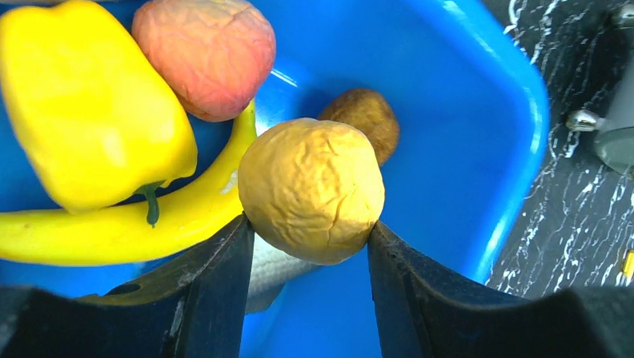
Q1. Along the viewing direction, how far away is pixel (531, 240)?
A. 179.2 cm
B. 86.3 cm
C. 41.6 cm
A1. C.

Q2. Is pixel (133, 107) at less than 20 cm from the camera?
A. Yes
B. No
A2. A.

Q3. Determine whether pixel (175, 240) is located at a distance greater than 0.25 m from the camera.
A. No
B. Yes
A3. A.

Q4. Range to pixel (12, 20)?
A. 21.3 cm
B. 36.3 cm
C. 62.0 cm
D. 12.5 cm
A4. D.

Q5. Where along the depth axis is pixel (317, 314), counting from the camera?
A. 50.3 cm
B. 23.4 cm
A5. B.

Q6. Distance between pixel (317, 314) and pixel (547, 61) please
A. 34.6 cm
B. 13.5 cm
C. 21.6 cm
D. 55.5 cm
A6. A.

